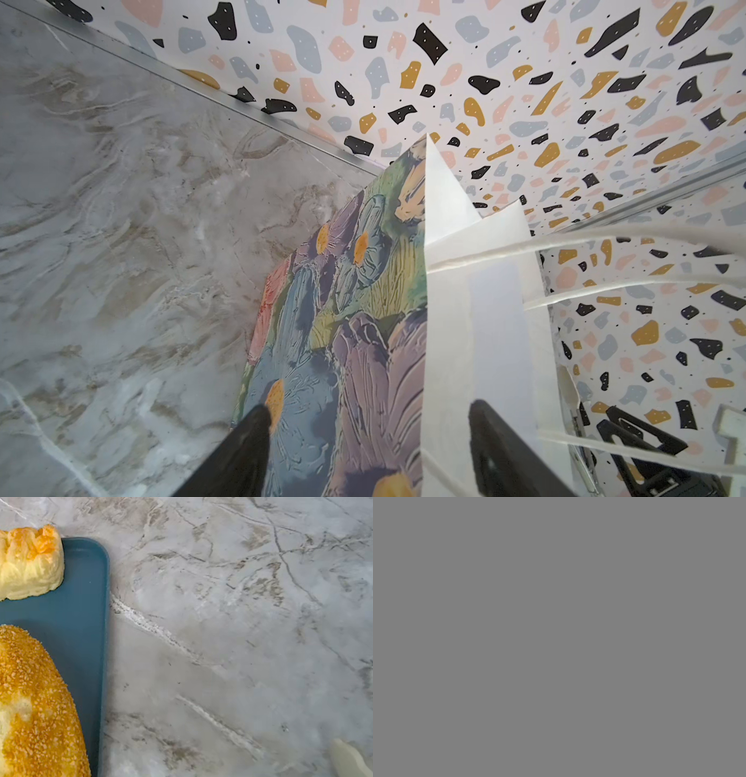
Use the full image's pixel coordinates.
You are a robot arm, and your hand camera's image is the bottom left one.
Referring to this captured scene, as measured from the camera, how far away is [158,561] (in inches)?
13.87

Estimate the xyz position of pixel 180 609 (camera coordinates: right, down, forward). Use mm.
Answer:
(-8, -22, 327)

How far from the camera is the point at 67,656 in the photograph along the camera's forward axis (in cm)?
29.4

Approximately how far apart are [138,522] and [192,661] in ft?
0.51

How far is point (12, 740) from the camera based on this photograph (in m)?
0.20

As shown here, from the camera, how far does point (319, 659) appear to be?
313mm

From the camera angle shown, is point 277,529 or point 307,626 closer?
point 307,626

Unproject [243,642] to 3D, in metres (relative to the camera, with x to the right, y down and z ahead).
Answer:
(0.041, 0.004, 0.316)

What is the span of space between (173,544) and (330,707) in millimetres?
183

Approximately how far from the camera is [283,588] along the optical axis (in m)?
0.34

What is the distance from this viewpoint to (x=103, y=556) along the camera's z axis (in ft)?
1.12

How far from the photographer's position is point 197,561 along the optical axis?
0.35 metres

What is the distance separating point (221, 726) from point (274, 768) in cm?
4.1

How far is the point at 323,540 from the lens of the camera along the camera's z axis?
1.211 ft

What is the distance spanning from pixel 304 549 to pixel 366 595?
2.32 inches

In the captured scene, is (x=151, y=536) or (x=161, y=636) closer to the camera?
(x=161, y=636)

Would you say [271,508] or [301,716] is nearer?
[301,716]
